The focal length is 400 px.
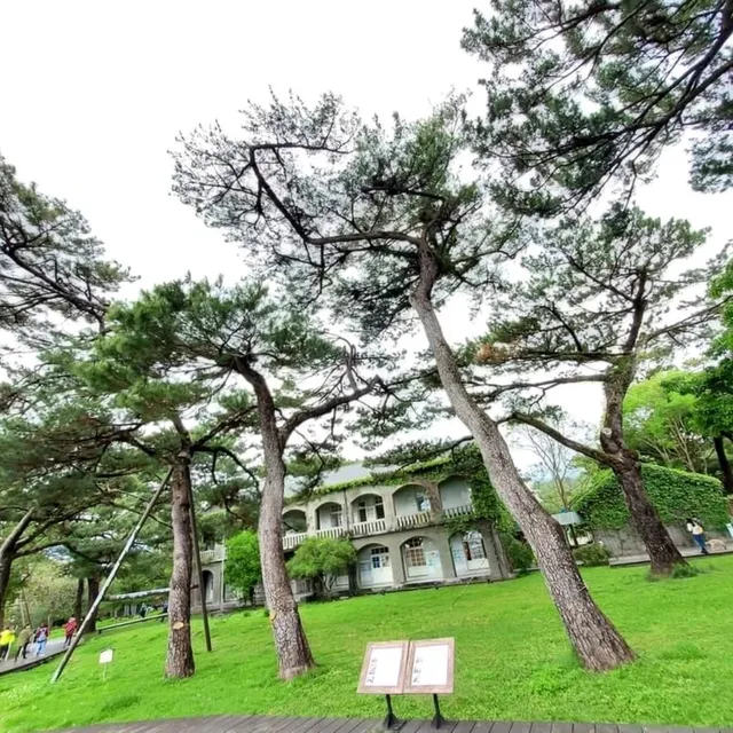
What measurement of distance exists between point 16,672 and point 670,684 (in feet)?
59.3

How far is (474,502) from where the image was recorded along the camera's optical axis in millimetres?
18219

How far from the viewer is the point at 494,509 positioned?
17750mm

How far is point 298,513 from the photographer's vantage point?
24594 mm

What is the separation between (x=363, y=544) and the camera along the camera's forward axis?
2069 centimetres

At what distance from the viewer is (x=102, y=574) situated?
64.7 ft

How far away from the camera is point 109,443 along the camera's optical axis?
8680 millimetres

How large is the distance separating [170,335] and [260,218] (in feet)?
8.99

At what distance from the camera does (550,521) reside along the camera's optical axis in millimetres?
4879

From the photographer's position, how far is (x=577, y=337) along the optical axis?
9281 mm

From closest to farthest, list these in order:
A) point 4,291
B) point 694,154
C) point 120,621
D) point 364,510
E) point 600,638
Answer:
1. point 600,638
2. point 694,154
3. point 4,291
4. point 364,510
5. point 120,621

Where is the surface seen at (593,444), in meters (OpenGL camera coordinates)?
(13.04, -4.50, -22.88)

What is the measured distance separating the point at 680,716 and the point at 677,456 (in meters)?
25.3

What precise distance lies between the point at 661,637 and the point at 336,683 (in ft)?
13.2

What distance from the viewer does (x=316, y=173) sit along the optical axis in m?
7.02

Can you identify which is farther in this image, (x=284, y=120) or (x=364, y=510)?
(x=364, y=510)

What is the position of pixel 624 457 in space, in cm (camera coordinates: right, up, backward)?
(612, -216, -945)

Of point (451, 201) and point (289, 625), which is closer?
point (289, 625)

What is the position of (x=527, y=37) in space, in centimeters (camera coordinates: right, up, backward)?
(208, 425, -515)

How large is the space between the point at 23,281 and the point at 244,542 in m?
16.9

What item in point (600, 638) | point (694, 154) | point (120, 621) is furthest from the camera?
point (120, 621)

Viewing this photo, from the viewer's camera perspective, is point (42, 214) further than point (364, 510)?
No

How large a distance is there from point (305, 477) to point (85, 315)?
6.55 m
